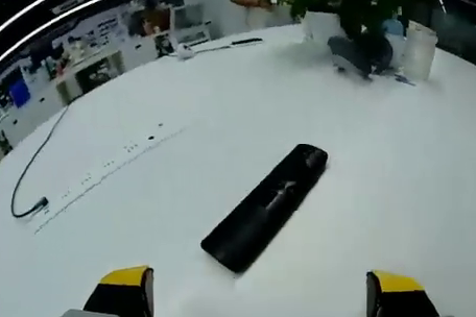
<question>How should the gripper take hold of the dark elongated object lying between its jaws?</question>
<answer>Grip gently across its narrow width.</answer>
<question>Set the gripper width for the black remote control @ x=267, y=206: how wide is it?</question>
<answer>around 40 millimeters</answer>
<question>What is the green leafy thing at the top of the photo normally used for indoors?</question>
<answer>It is normally used as decoration to brighten up a room.</answer>
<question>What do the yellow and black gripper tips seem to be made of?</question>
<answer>They seem to be made of plastic or rubber.</answer>
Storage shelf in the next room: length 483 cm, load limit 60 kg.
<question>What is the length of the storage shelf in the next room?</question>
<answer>483 cm</answer>
